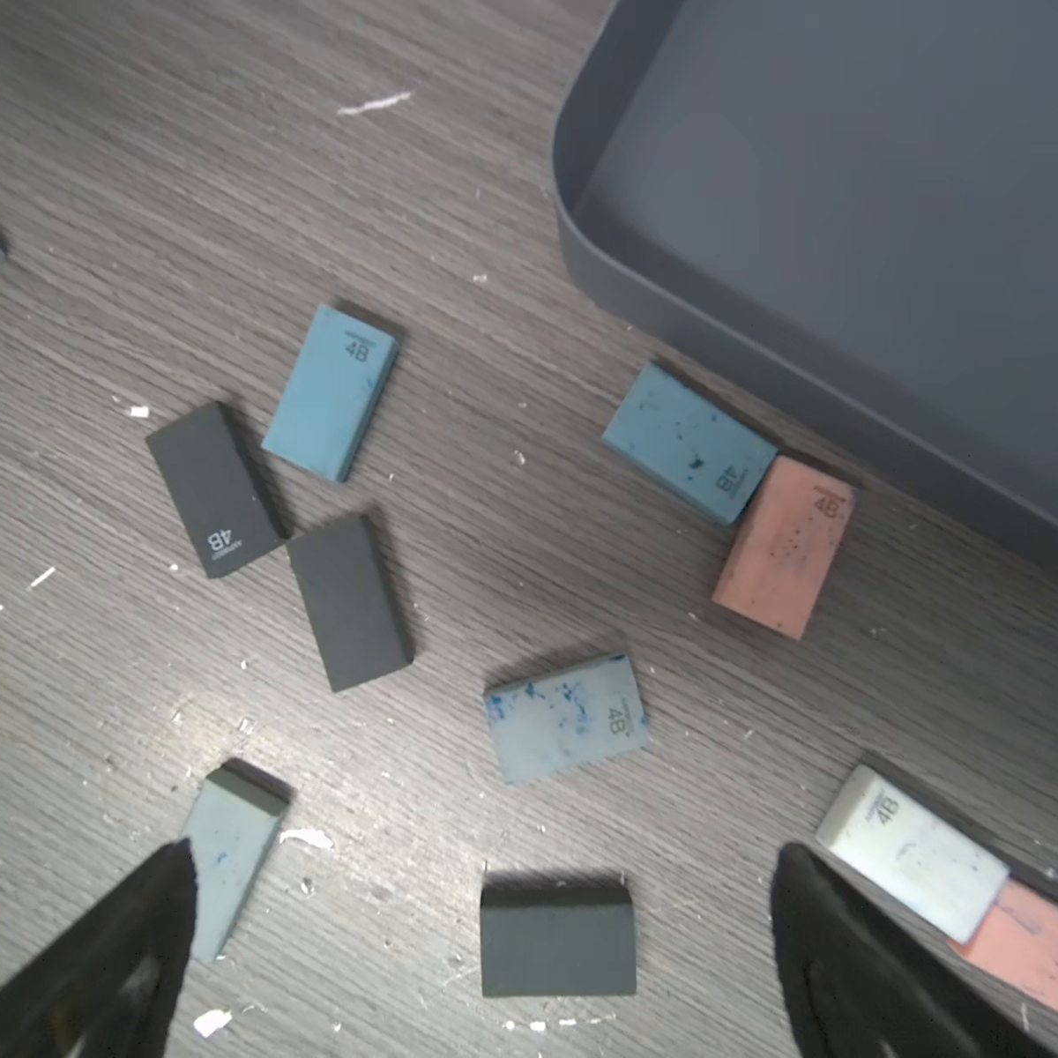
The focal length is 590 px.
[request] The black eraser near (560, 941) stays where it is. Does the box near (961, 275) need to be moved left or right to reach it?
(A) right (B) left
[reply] (B)
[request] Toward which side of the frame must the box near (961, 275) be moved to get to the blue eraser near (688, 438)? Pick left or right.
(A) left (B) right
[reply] (A)
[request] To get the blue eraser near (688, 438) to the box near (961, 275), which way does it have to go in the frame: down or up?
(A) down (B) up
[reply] (B)
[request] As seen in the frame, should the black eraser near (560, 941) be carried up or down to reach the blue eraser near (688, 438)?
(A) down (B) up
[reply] (B)
